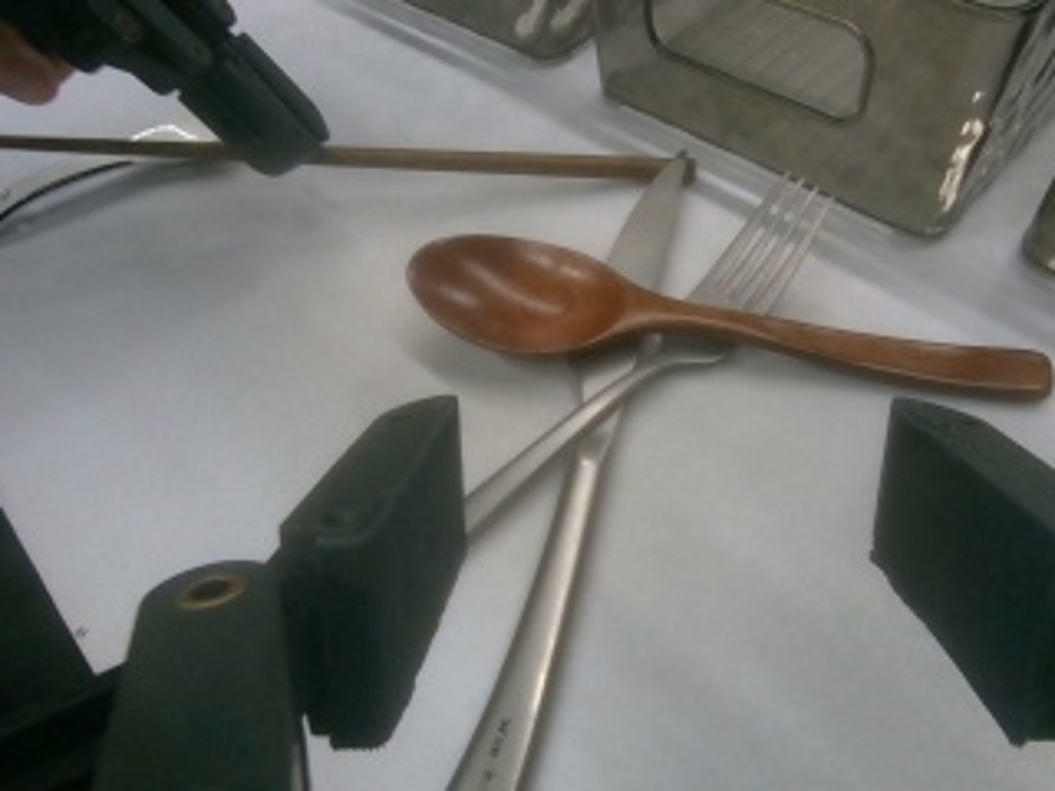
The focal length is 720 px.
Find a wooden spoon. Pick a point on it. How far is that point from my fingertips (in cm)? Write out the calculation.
Where the fingertips would meet: pixel (662, 437), depth ~ 11.2 cm
Wooden spoon: pixel (522, 294), depth ~ 21.1 cm
Forward = object depth - fingertip depth = 21.1 - 11.2 = 9.9 cm
Right of the fingertips ~ -3.3 cm
Down from the fingertips ~ -3.6 cm
Distance = sqrt(forward**2 + right**2 + down**2) = sqrt(9.9**2 + (-3.3)**2 + (-3.6)**2) = 11.0 cm
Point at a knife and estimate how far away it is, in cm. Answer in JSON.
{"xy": [496, 756], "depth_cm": 15.7}
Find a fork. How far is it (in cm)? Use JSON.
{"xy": [743, 281], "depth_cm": 23.0}
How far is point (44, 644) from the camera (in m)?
0.22
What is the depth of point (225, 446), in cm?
21.3
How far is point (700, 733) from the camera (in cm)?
15.8
